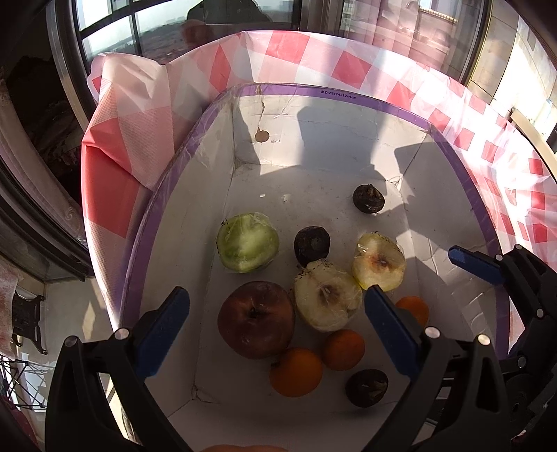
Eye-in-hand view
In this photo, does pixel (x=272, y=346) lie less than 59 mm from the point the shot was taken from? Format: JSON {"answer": false}
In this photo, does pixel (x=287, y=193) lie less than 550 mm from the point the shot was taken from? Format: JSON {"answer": true}
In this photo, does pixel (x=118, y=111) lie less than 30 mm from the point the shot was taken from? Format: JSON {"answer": false}
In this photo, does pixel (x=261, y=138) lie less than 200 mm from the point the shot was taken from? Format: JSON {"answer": false}
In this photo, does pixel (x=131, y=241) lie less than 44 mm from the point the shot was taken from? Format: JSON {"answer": false}
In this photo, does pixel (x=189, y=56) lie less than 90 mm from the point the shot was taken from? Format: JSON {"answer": false}
